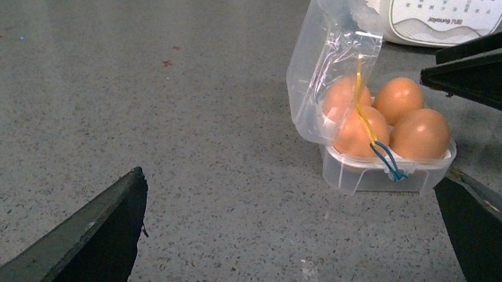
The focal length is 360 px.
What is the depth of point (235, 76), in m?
0.422
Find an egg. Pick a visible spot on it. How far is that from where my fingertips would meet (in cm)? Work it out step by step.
Where the fingertips would meet: at (291, 181), depth ≈ 10.2 cm
Egg: at (420, 135), depth ≈ 24.7 cm
Ahead = object depth - fingertip depth = 24.7 - 10.2 = 14.5 cm
Right of the fingertips ≈ 10.2 cm
Down from the fingertips ≈ -0.1 cm
Total distance = √(ahead² + right² + down²) = √(14.5² + 10.2² + (-0.1)²) = 17.7 cm
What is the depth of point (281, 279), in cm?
20.5
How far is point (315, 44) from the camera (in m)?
0.223
